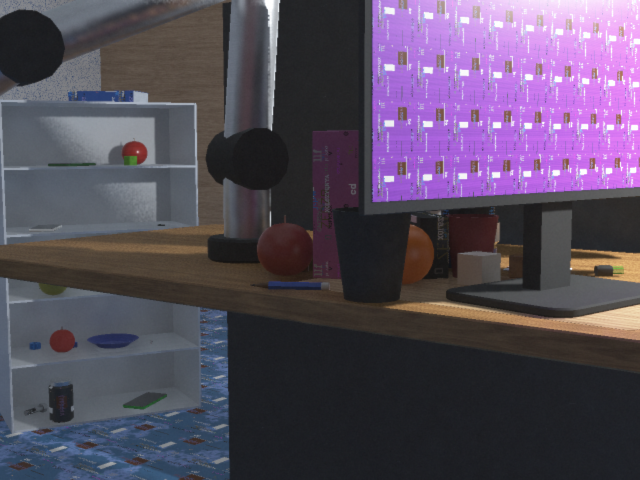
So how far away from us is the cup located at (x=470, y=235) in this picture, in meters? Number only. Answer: 1.164
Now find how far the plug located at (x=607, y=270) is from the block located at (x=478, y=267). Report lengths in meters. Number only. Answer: 0.196
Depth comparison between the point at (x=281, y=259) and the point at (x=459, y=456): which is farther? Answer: point at (x=459, y=456)
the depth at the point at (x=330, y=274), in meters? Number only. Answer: 1.185
